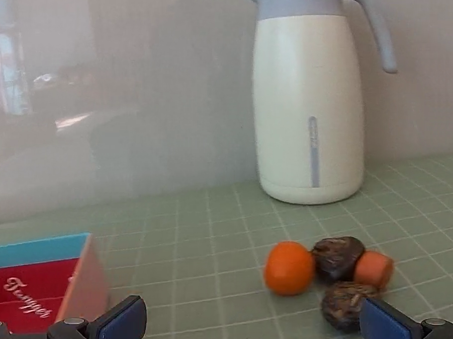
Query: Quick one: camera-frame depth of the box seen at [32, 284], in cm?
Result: 28.0 cm.
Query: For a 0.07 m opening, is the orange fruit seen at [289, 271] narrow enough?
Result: Yes.
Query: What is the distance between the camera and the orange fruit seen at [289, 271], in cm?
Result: 26.1 cm.
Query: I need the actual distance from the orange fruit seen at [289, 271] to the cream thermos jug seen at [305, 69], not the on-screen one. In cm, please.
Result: 21.7 cm.
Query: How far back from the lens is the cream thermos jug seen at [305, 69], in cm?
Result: 36.2 cm.
